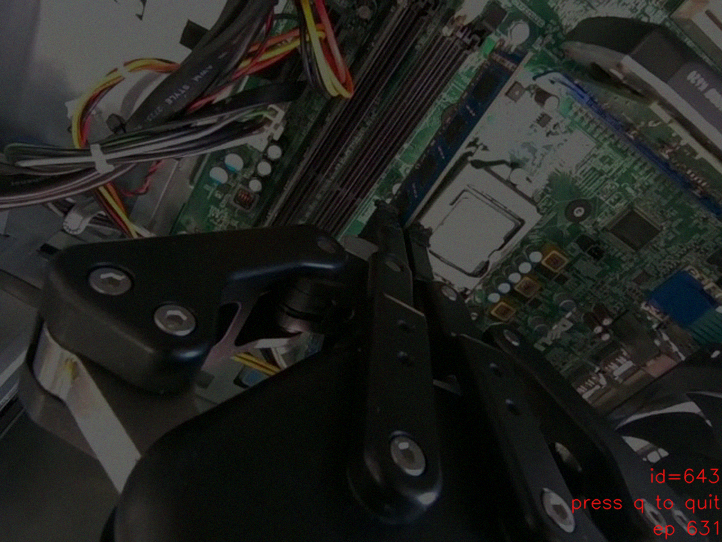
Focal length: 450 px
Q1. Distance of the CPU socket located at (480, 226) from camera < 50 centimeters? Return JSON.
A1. {"result": true}

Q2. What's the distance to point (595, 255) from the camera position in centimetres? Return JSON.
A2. {"result_cm": 21.1}

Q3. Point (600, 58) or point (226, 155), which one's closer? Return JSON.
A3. {"result": "point (600, 58)"}

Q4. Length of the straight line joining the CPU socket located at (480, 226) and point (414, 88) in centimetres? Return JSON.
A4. {"result_cm": 6.9}

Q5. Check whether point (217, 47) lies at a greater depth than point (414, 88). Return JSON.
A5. {"result": false}

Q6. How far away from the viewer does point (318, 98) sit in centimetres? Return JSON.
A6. {"result_cm": 17.8}

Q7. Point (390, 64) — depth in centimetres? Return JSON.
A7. {"result_cm": 17.1}

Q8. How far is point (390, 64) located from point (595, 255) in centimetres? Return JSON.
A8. {"result_cm": 12.9}

